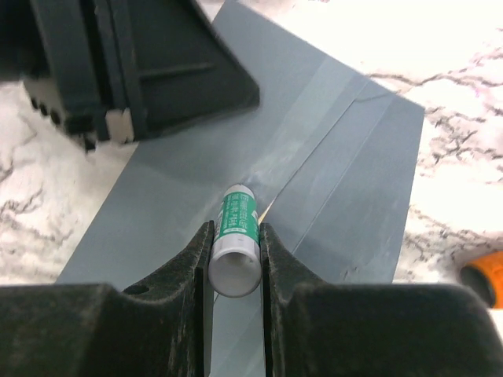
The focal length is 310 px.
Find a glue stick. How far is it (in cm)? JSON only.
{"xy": [234, 271], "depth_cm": 11.4}
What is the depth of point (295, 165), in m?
0.176
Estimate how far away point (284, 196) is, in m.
0.177
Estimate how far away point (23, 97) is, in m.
0.191
